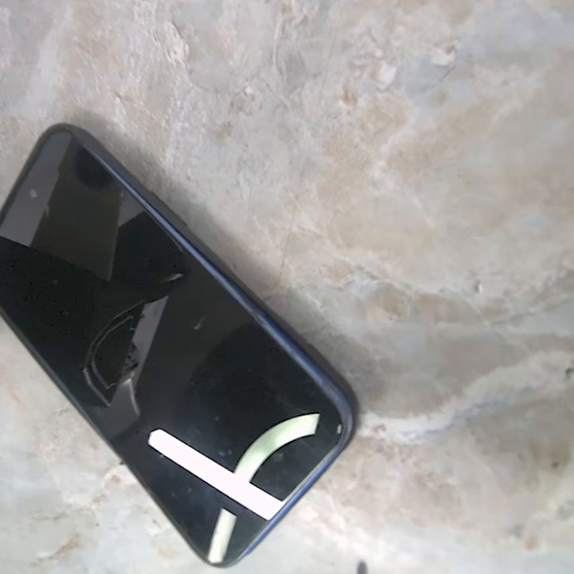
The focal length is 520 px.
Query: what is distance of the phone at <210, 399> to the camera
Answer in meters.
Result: 0.179
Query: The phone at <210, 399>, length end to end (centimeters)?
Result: 15.2
